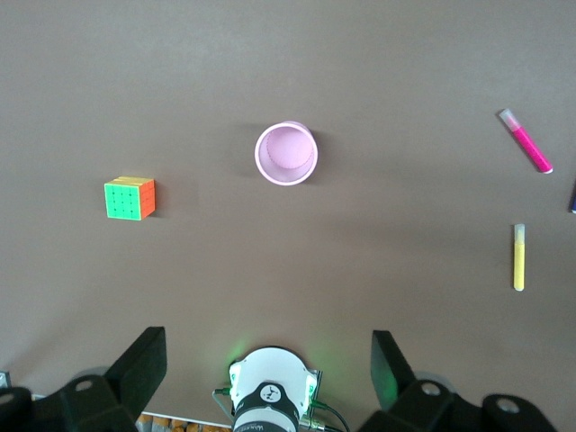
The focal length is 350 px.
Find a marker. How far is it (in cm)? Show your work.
Location: (517, 130)
Edge pixels: (502, 110), (549, 172)
Span in pixels = √((549 - 502)² + (172 - 110)²) = 78 px
Actual span ≈ 13.2 cm
Distance = focal length × actual span / span in pixels = 350 × 13.2 / 78 = 59.2 cm
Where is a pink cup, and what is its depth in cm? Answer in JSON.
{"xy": [286, 150], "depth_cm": 58.9}
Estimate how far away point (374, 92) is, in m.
0.558
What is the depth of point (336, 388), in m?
0.756
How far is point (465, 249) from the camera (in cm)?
63.5
